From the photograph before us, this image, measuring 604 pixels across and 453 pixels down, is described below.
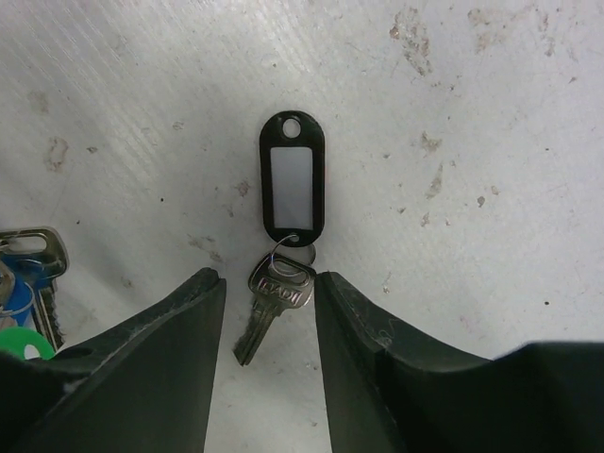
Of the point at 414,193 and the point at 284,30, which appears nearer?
the point at 284,30

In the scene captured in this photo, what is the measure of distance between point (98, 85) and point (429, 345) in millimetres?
120

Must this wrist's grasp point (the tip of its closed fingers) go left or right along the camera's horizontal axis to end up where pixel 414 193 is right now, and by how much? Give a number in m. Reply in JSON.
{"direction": "right", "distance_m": 0.055}

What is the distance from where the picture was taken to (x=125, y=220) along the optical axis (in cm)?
14.1

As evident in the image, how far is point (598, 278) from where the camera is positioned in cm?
18.5

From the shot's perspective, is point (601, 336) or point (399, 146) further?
point (601, 336)

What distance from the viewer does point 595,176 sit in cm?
16.6

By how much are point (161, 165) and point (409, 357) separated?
0.103 m

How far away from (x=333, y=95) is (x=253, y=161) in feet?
0.114

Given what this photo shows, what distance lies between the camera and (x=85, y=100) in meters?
0.125

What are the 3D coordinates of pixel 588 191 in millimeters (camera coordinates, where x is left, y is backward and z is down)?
(-113, -168, -14)

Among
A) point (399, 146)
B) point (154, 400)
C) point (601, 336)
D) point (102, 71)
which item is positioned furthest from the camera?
point (601, 336)

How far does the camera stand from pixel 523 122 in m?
0.153

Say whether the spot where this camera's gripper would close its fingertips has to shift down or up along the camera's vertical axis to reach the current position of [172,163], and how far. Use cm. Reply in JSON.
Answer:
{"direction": "up", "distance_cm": 3.9}

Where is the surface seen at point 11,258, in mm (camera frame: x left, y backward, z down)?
(102, -136, 11)

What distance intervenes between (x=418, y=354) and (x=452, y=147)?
10.0 centimetres

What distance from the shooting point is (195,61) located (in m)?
0.127

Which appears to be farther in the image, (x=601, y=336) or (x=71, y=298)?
(x=601, y=336)

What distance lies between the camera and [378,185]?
15.2 centimetres

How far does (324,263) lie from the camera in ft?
0.526

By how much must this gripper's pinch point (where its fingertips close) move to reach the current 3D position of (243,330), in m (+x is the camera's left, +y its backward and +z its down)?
(0.011, -0.017, 0.024)

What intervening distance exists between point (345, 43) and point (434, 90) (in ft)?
0.115

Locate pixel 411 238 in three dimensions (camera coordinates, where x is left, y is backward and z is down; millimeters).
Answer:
(-42, -162, 5)

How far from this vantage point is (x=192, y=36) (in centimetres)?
12.4

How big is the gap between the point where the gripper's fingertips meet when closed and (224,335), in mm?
36

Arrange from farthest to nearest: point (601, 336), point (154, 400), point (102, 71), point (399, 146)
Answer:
point (601, 336) > point (399, 146) > point (102, 71) > point (154, 400)

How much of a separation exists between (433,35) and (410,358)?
0.365 feet
